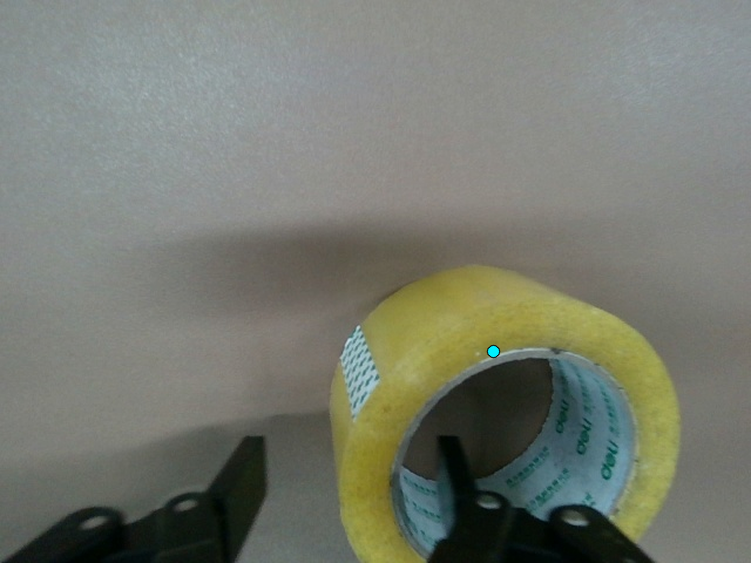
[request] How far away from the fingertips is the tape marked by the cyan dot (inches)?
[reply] Straight-line range from the fingertips to the tape marked by the cyan dot: 2.9 in.
